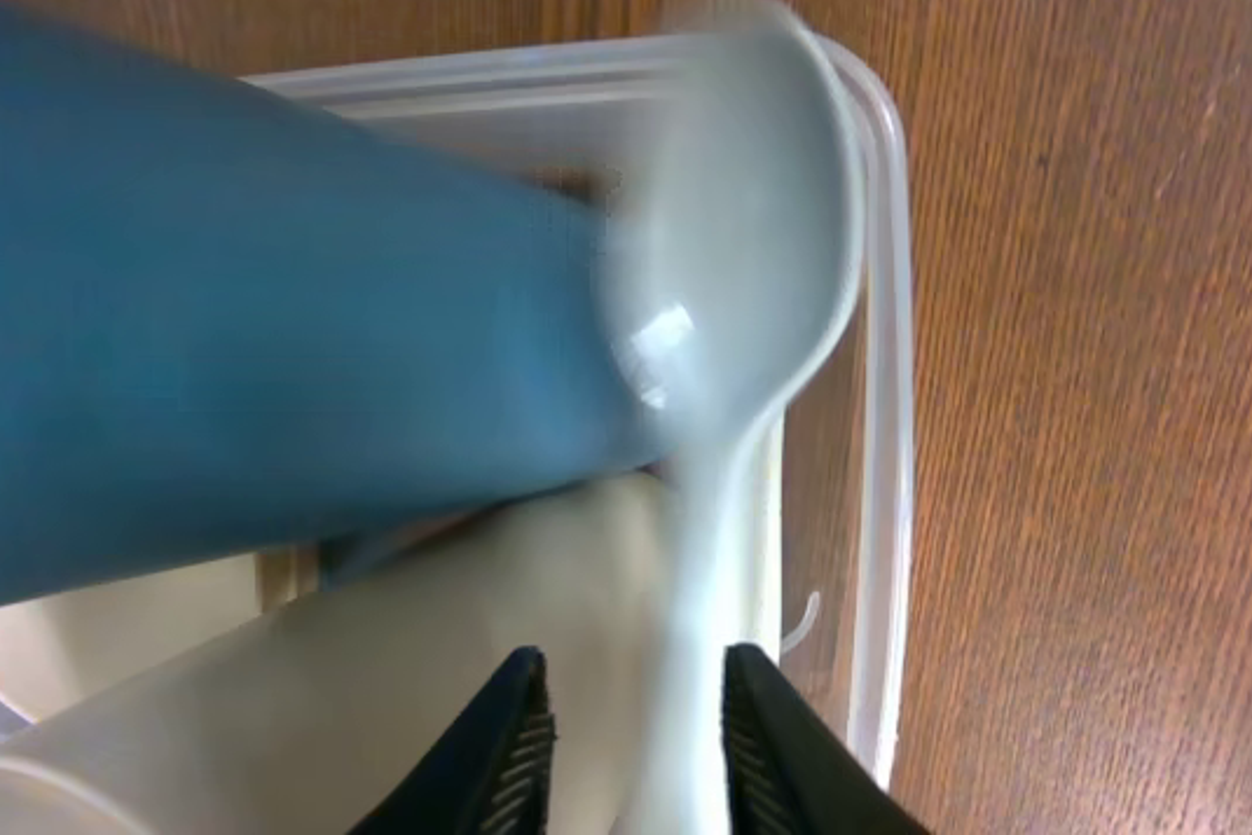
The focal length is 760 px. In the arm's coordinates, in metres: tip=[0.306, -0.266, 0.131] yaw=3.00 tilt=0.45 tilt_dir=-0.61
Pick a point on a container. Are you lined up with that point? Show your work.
Container: pixel (525, 108)
Where the gripper would land: (831, 422)
Gap right in the image ≈ -0.094 m
Gap up in the image ≈ 0.088 m
Image right, in the arm's axes = (cos(yaw), sin(yaw)) = (cos(3.00), sin(3.00)) = (-0.990, 0.141)
Image up, in the arm's axes = (-sin(yaw), cos(yaw)) = (-0.141, -0.990)
Move = gap right × image right + gap up × image up = -0.094 × (-0.990, 0.141) + 0.088 × (-0.141, -0.990) = (0.081, -0.100) m
New position = tip + move = (0.306, -0.266) + (0.081, -0.100) = (0.387, -0.366) m
Length of the move = √(0.081² + (-0.100)²) = 0.129 m
Lined up (within 0.02 m)? 0.129 ≥ 0.02, so no
